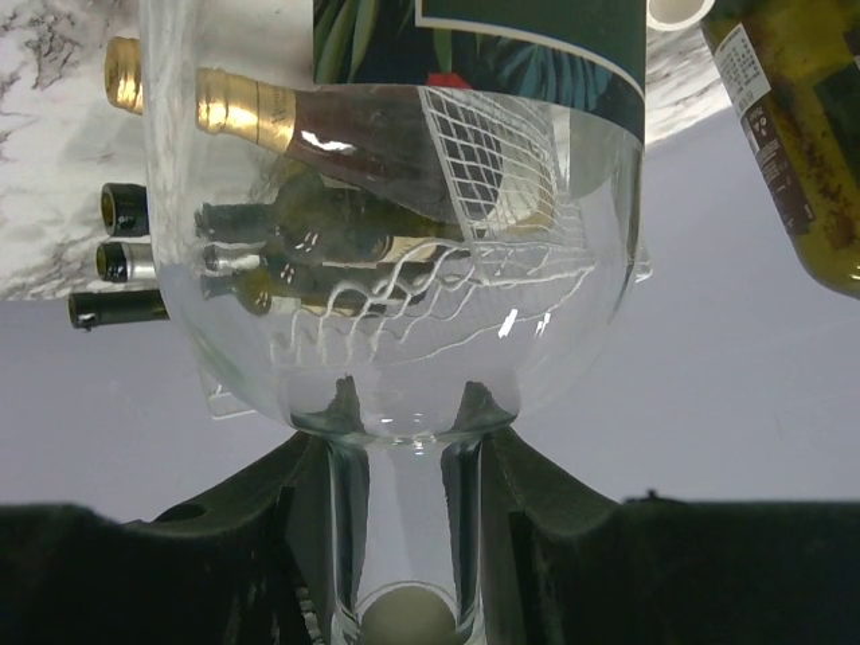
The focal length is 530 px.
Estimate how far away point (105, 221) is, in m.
0.29
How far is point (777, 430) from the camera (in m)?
0.53
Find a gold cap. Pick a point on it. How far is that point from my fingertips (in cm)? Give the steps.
Where the fingertips would meet: pixel (413, 395), depth ≈ 14.9 cm
Gold cap: pixel (124, 86), depth ≈ 20.9 cm
Ahead = object depth − fingertip depth = 20.9 − 14.9 = 6.0 cm
Right of the fingertips ≈ -11.8 cm
Down from the fingertips ≈ -11.6 cm
Straight-line distance = √(ahead² + right² + down²) = √(6.0² + (-11.8)² + (-11.6)²) = 17.6 cm
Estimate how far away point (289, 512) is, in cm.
6.6
